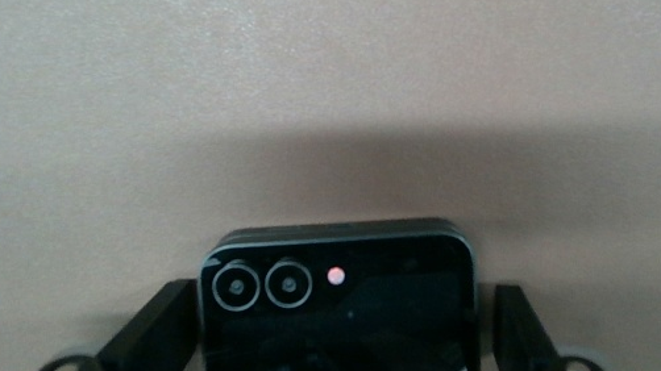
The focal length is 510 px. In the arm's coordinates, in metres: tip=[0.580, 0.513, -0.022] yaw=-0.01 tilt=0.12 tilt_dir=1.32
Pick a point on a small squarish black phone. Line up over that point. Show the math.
Small squarish black phone: at (343, 349)
Going straight down, the gripper lands at: (350, 297)
Error right in the picture ~ -0.001 m
Error up in the picture ~ -0.002 m
Picture right, in the arm's axes = (cos(yaw), sin(yaw)) = (cos(-0.01), sin(-0.01)) = (1.000, -0.010)
Picture up, in the arm's axes = (-sin(yaw), cos(yaw)) = (0.010, 1.000)
Move = error right * picture right + error up * picture up = -0.001 * (1.000, -0.010) + (-0.002) * (0.010, 1.000) = (-0.001, -0.002) m
Target = tip + move = (0.580, 0.513) + (-0.001, -0.002) = (0.579, 0.511) m
Distance to move = sqrt((-0.001)**2 + (-0.002)**2) = 0.002 m
Already lined up (within 0.02 m)? 0.002 < 0.02, so yes
